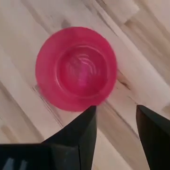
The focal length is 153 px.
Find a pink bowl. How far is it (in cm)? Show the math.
Location: (76, 68)
Opposite edges: (76, 27), (76, 111)
Size in the image = 111 - 27 = 84 px
Real size: about 13.8 cm
Depth = focal length * real size / size in the image = 153 * 13.8 / 84 = 25.1 cm
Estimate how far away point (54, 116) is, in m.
0.267
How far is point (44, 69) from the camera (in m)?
0.258
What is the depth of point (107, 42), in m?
0.251
